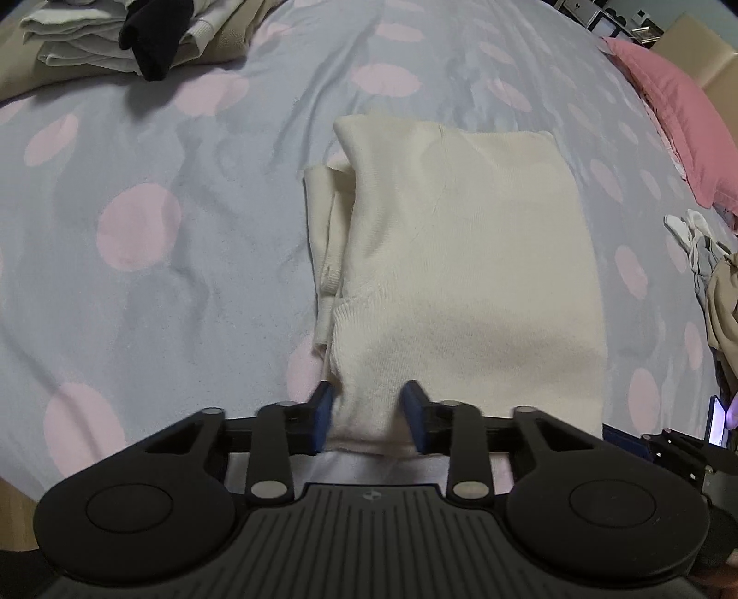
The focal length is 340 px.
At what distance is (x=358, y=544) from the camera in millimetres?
47

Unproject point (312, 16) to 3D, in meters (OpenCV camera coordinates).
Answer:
(-0.082, -0.393, 0.339)

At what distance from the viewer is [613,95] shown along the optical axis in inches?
23.01

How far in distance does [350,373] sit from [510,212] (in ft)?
0.532

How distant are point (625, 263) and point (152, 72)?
1.690ft

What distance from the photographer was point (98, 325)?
17.1 cm

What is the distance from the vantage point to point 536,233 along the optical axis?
22.1 centimetres

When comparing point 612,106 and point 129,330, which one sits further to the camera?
point 612,106

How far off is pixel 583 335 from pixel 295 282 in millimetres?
191

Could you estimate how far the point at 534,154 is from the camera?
0.847 ft

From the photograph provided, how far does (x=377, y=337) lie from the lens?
0.164 metres

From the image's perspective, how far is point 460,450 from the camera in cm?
7.4

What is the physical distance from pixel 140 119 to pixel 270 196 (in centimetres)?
16.4

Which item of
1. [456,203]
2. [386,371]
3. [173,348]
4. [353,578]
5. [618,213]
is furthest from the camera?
[618,213]

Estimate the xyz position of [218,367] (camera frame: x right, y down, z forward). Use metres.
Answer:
(-0.091, 0.038, 0.185)

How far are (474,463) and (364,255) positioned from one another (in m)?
0.129

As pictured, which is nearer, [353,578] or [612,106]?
[353,578]

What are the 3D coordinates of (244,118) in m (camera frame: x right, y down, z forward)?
(-0.109, -0.158, 0.246)

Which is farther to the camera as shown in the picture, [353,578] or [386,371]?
[386,371]

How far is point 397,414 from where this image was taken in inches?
6.10

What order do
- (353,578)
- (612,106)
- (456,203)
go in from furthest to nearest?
1. (612,106)
2. (456,203)
3. (353,578)

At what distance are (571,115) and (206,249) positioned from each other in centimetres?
55.0

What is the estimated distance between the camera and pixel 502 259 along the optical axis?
20.4 centimetres
